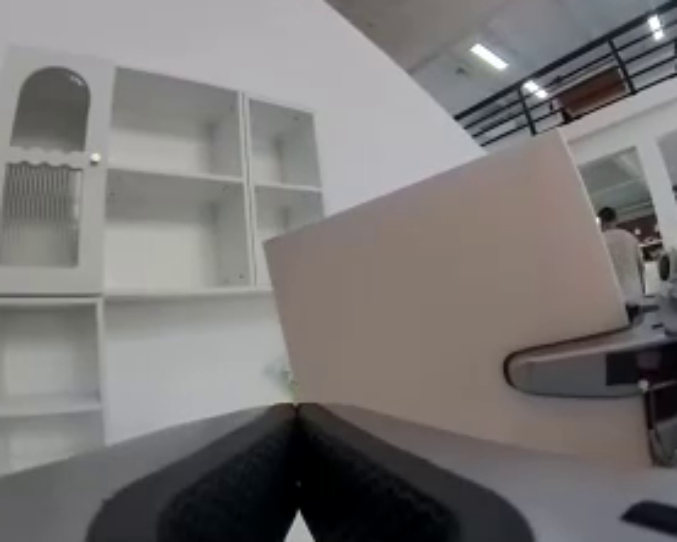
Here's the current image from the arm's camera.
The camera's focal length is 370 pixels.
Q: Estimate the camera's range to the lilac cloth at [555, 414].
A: I can't answer that: there isn't a lilac cloth in the photo.
Q: Is a shelf in the frame?
A: Yes.
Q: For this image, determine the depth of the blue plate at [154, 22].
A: I don't see any blue plate in this image.
